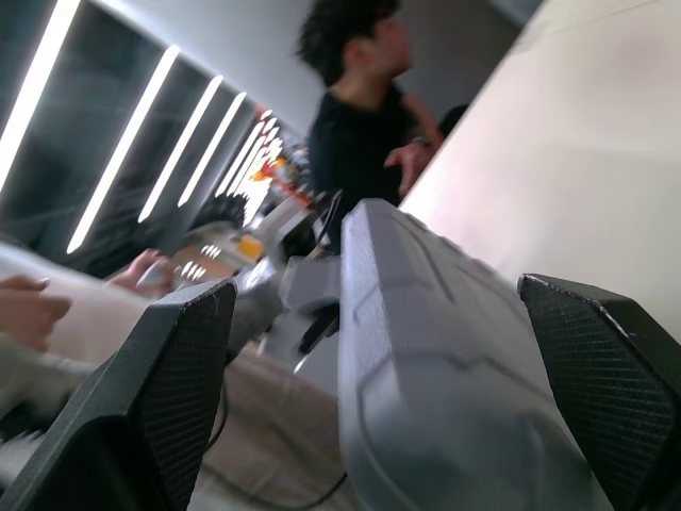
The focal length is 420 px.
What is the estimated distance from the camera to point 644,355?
63 mm

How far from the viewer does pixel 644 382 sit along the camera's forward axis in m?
0.062

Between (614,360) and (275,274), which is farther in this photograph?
(275,274)

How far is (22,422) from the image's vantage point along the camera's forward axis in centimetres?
33.2

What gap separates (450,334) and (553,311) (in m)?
0.024

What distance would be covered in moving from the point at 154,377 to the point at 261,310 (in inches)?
16.71

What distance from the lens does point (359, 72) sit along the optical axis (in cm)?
96.6

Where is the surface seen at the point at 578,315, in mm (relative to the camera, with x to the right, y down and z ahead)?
(45, 11, 79)

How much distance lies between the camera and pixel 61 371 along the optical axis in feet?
1.235

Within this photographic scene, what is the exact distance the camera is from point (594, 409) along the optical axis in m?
0.073

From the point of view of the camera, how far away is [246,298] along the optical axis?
0.467m

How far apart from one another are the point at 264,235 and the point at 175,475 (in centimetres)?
27.7

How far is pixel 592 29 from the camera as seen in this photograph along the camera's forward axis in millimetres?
412

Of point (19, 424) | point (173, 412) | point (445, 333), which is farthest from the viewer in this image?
point (19, 424)

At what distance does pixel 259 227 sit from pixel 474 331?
0.255 m

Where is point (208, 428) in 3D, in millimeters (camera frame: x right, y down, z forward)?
(-27, 34, 82)

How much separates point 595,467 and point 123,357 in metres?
0.084

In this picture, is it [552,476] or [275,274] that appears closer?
[552,476]

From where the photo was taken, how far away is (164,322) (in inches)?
2.81

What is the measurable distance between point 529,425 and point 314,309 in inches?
10.58

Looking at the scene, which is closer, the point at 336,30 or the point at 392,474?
the point at 392,474

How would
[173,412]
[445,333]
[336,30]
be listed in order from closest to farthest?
[173,412]
[445,333]
[336,30]

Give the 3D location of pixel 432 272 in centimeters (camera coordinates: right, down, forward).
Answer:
(2.8, 0.5, 12.9)
